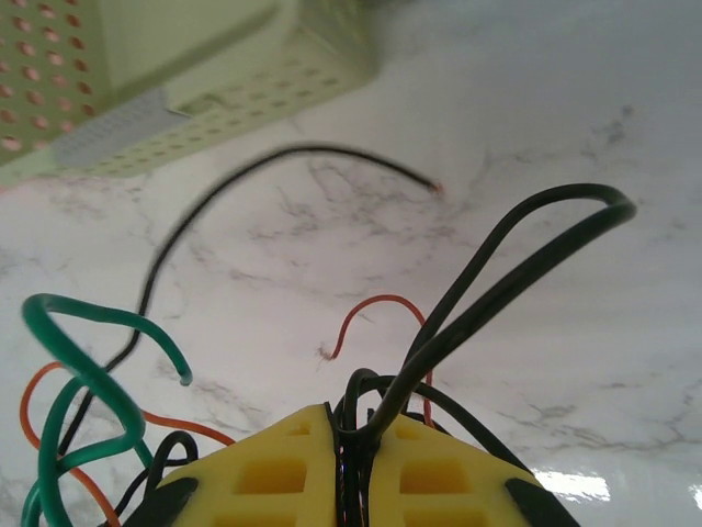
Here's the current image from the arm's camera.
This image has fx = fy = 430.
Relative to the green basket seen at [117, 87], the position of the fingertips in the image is lower.
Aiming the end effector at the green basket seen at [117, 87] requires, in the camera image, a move up.
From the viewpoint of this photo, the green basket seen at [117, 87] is 0.295 meters away.
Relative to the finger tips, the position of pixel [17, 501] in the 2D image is lower.
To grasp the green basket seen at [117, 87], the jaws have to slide left.
